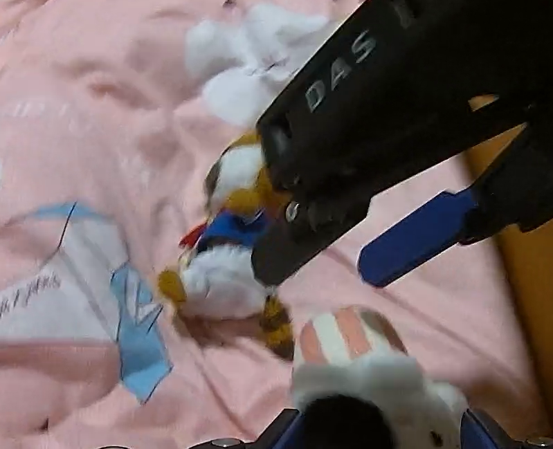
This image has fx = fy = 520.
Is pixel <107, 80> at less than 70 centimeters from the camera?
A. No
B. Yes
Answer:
B
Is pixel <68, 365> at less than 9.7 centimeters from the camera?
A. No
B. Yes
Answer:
A
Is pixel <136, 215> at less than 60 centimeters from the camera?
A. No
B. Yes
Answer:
B
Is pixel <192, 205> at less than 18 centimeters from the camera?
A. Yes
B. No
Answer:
B
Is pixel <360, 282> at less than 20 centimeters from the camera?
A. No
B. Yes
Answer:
A
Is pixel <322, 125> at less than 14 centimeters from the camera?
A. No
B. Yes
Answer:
B
